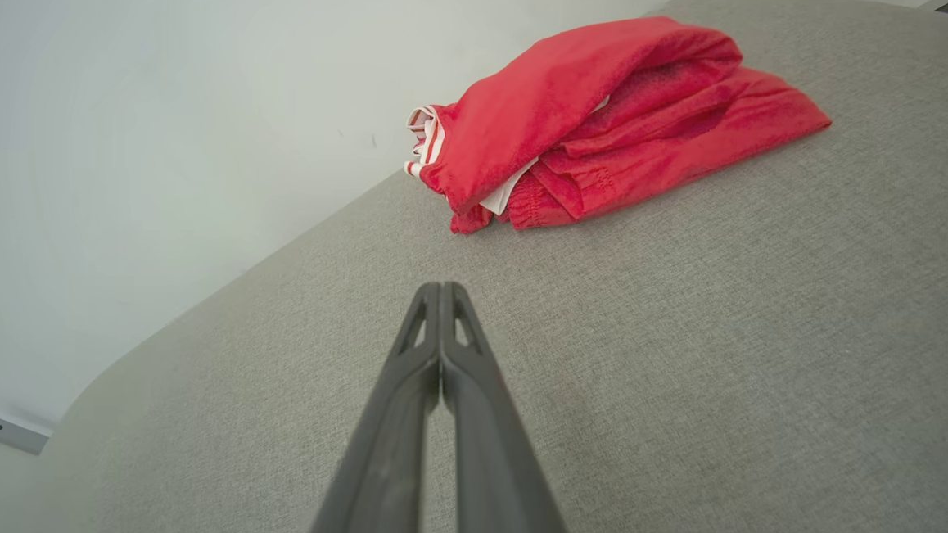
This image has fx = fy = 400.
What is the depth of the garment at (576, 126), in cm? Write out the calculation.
True span ≈ 19.8 cm
Edges: (427, 186), (743, 60)
Apparent span = √((743 - 427)² + (186 - 60)²) = 340 px
Depth = focal length · true span / apparent span = 400 · 19.8 / 340 = 23.3 cm
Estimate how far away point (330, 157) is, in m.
0.599
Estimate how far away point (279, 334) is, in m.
0.335
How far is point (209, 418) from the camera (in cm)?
31.1
